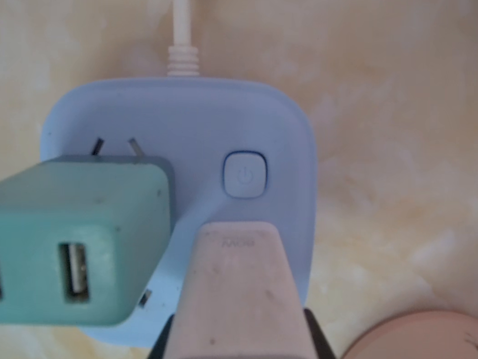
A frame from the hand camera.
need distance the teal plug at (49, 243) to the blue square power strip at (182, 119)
The distance from the teal plug to the blue square power strip at (182, 119) is 4.6 centimeters.

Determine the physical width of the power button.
To fit around the power button, the fingers should spread 1.3 centimeters.

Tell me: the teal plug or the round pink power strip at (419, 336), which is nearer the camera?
Between the teal plug and the round pink power strip at (419, 336), the one more in the foreground is the teal plug.

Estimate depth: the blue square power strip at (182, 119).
The camera depth at the blue square power strip at (182, 119) is 9.3 centimeters.

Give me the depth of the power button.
From the lens, the power button is about 9.6 centimeters away.

